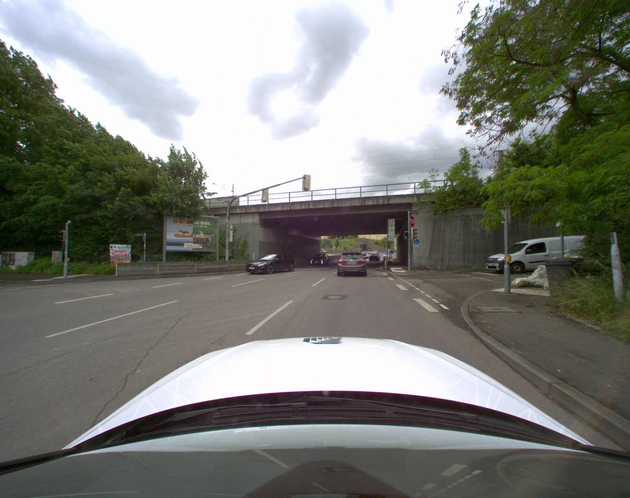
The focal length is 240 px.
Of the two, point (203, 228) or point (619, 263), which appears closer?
point (619, 263)

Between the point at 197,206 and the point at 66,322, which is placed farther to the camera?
the point at 197,206

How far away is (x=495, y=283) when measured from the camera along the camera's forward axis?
32.3 feet

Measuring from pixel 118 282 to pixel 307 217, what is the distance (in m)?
15.1

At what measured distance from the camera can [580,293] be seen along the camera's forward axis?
192 inches

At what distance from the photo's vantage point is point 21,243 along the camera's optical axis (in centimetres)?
2109

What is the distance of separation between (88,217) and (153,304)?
50.5 feet

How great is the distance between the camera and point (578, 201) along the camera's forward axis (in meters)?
5.51

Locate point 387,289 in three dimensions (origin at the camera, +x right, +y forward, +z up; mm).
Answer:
(2578, 8982, -1557)

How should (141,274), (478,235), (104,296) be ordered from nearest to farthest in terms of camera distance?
(104,296), (141,274), (478,235)

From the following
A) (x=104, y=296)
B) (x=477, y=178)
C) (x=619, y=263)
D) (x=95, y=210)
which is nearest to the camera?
(x=619, y=263)

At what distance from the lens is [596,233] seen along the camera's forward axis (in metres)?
6.21

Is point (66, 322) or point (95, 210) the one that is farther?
point (95, 210)

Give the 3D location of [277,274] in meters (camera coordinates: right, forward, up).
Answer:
(-2.85, 16.13, -1.79)

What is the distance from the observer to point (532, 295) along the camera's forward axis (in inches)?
273

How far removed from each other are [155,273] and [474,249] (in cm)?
2090

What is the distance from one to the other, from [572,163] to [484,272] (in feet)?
31.6

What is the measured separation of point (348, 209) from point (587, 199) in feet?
56.0

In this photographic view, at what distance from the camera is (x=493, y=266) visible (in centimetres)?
1333

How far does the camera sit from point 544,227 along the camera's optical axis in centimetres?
557

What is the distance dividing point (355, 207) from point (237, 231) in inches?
480

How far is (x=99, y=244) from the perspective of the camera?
18.4 meters

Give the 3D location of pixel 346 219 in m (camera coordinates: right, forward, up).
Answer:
(2.92, 25.00, 2.97)
